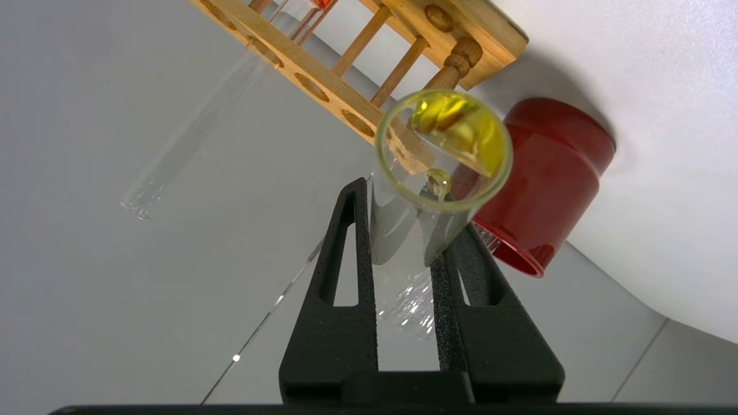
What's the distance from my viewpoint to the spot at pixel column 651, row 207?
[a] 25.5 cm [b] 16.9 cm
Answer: [a]
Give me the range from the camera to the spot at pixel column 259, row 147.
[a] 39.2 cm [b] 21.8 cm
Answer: [a]
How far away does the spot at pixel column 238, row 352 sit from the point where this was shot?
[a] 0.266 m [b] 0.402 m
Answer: [b]
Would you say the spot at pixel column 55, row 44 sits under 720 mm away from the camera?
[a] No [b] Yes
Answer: [b]
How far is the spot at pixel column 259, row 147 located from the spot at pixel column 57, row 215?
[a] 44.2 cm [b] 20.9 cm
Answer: [b]
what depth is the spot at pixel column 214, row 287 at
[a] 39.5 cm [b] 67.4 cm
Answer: [a]
